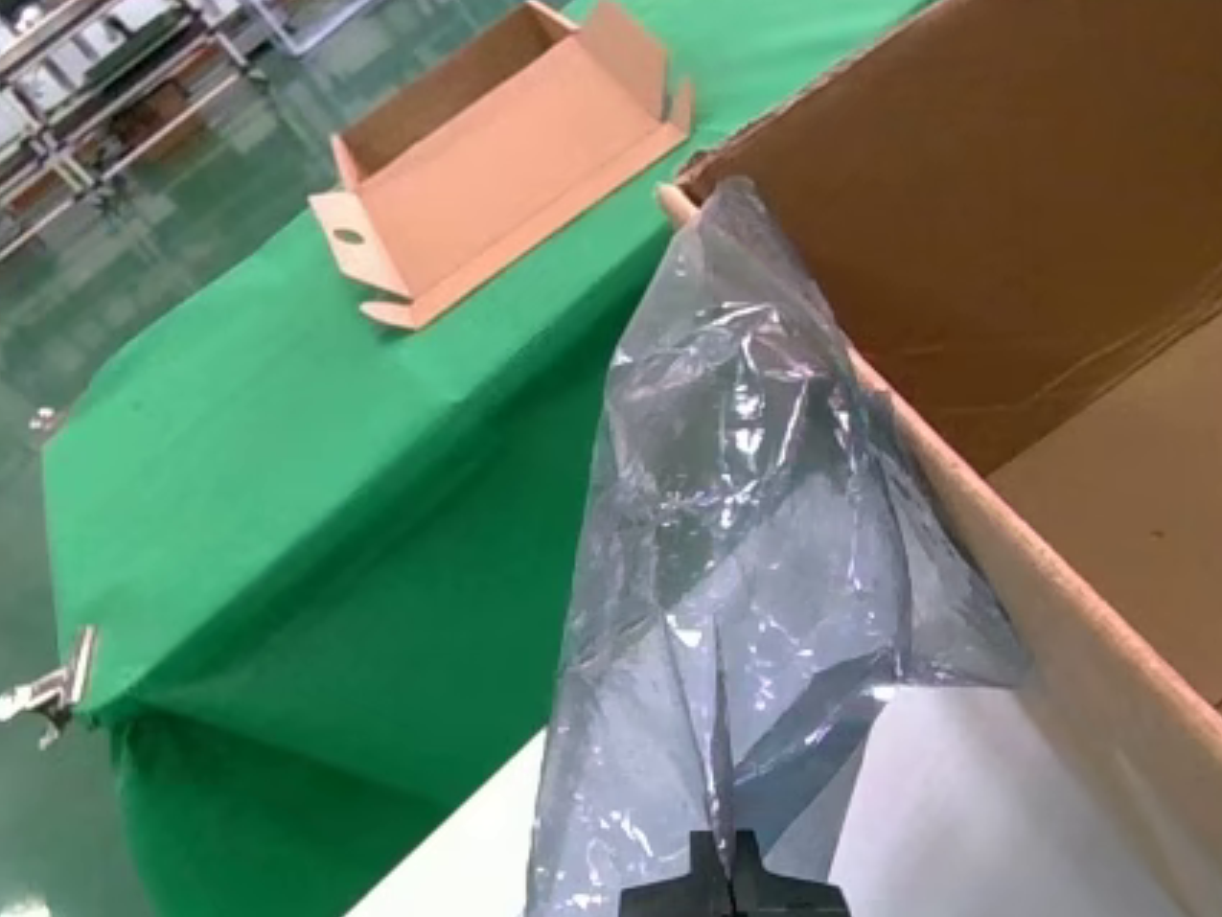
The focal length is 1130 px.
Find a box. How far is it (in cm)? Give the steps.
Pixel: (539, 116)
Endpoints: (338, 261), (651, 37)
Size in pixels = √((651 − 338)² + (261 − 37)²) = 385 px
True size ≈ 29.4 cm
Depth = focal length × true size / size in pixels = 1130 × 29.4 / 385 = 86.3 cm
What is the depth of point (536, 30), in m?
1.081
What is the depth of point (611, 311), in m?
0.719
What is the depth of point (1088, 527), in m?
0.362
